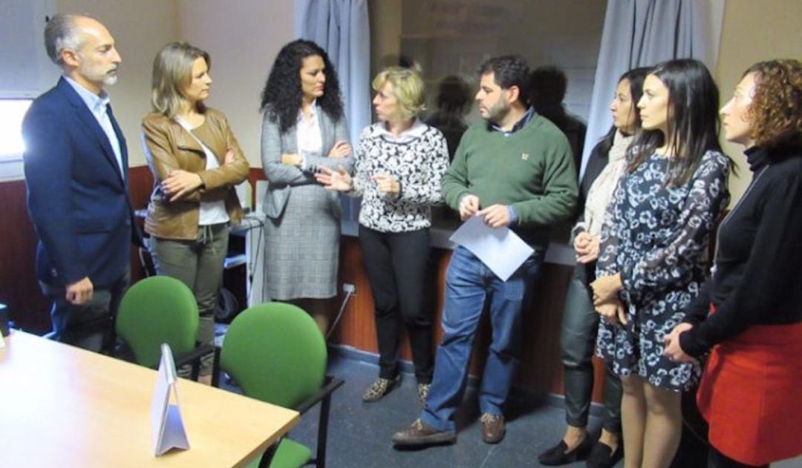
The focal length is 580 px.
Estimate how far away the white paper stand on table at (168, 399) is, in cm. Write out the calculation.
Opposite edges: (161, 344), (180, 451)
Actual size ≈ 21.1 cm
Apparent size = √((180 - 161)² + (451 - 344)²) = 109 px
Depth = focal length × actual size / apparent size = 580 × 21.1 / 109 = 112.3 cm
